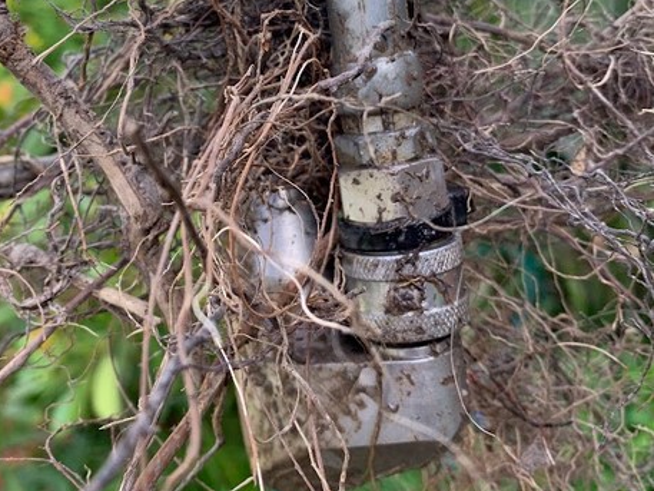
Question: Less than 55 centimeters from the camera: is that where the chrome fitting at pixel 408,292 is? Answer yes or no.
Answer: yes

Question: From this vantage point, how far off is point 450,135? Tell me briefly.
Answer: Somewhere near 27.5 centimeters.

Question: Depth estimate for point 316,7, please. Tell me briefly.
Answer: It's 26.4 centimeters away.

